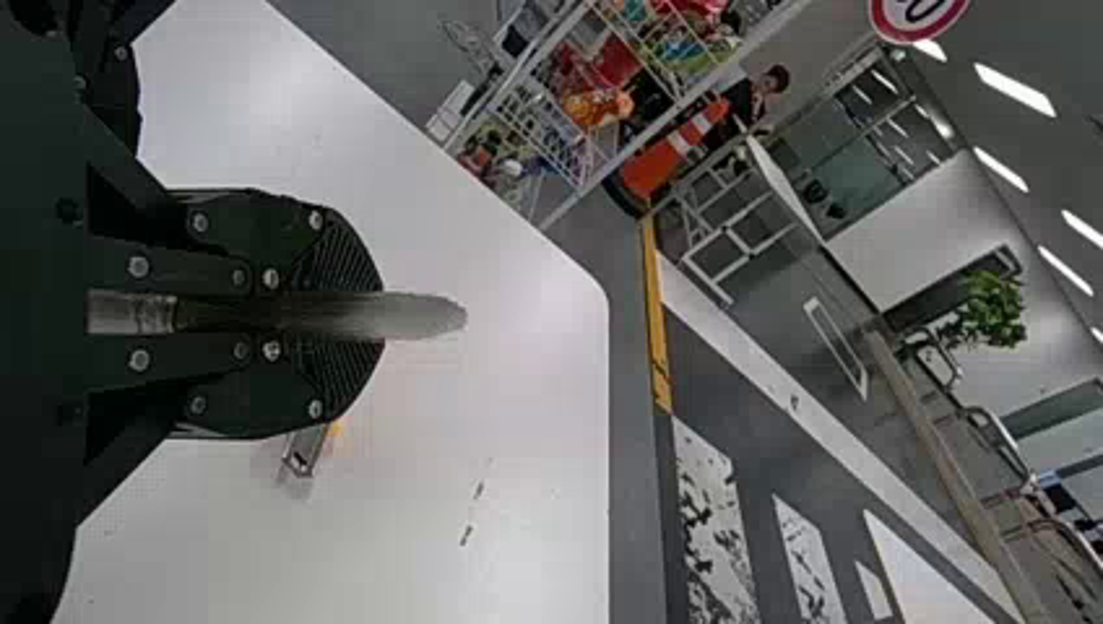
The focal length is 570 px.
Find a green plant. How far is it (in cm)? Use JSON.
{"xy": [987, 323], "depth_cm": 629.9}
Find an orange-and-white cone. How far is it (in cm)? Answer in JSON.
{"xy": [649, 170], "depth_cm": 320.5}
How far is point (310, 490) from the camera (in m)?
0.325
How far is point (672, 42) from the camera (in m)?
1.041
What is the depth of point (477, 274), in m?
0.570
